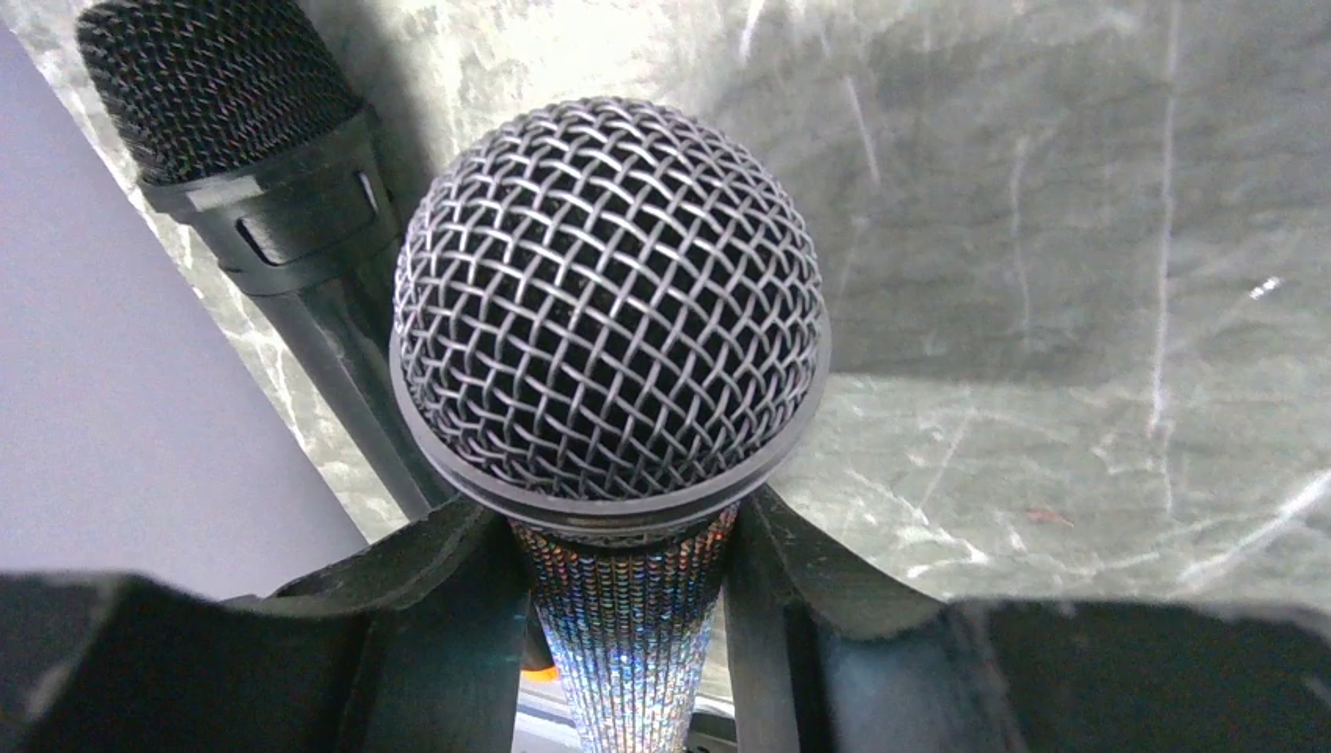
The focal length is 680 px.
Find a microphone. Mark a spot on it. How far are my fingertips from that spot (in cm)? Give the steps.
Where the fingertips would meet: pixel (636, 460), depth: about 14.9 cm
Microphone: pixel (612, 349), depth: about 6.9 cm
Ahead = object depth - fingertip depth = 6.9 - 14.9 = -8.0 cm
Right of the fingertips: about 0.1 cm
Down from the fingertips: about -2.1 cm
Straight-line distance = sqrt(ahead^2 + right^2 + down^2) = sqrt((-8.0)^2 + 0.1^2 + (-2.1)^2) = 8.3 cm
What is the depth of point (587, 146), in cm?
7.3
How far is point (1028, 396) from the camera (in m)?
0.147
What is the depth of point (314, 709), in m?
0.052
